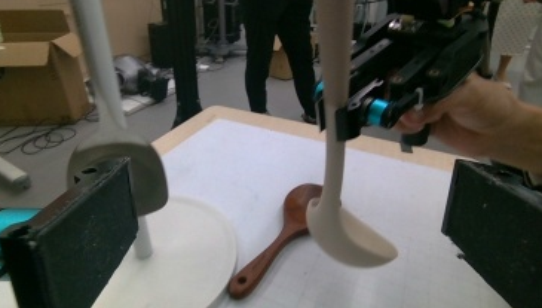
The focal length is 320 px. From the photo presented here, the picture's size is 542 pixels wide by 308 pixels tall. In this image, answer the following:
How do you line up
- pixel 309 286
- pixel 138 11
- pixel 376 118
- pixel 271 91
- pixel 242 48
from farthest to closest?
pixel 242 48 → pixel 138 11 → pixel 271 91 → pixel 309 286 → pixel 376 118

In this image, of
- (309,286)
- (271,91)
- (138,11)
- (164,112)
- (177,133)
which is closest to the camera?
(309,286)

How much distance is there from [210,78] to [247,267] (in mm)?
2761

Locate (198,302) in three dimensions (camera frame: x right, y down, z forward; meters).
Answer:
(-0.071, 0.144, 0.308)

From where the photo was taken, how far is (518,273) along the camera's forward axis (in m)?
0.066

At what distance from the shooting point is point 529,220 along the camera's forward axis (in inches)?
2.48

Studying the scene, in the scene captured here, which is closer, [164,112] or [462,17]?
[462,17]

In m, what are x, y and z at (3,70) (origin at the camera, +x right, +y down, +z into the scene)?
(-1.527, -0.475, 1.756)

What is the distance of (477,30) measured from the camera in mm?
214

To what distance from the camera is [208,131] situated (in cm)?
64.1

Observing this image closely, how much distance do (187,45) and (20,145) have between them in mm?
1239

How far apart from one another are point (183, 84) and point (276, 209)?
114.9 cm

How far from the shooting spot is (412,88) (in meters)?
0.202

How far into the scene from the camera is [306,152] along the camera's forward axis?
589mm

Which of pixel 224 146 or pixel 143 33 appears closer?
pixel 224 146

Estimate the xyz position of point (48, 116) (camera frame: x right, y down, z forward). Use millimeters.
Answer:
(-1407, -234, 1959)

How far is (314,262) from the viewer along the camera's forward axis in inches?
14.64

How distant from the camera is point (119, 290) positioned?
314 mm

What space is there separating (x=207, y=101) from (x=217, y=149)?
6.364 feet

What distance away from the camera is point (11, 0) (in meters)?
1.958

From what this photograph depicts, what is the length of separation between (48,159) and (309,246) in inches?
69.86

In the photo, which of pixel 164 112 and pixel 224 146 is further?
pixel 164 112

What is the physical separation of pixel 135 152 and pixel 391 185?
1.296ft
